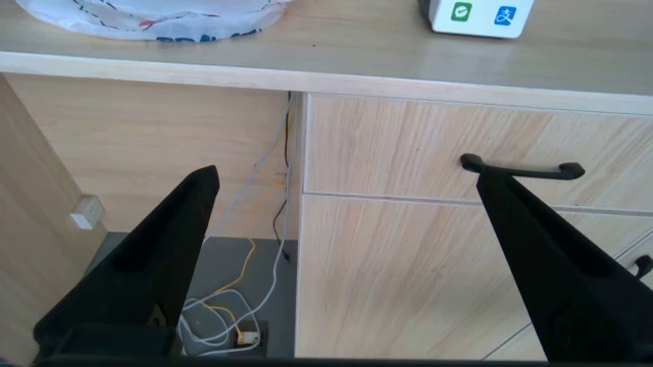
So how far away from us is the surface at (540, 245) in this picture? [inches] 3.7 in
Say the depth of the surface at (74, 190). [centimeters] 105.2 cm
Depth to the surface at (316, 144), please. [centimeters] 34.0 cm
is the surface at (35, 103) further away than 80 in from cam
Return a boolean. False
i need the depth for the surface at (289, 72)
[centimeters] 27.5 cm
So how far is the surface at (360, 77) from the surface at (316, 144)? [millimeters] 85 mm
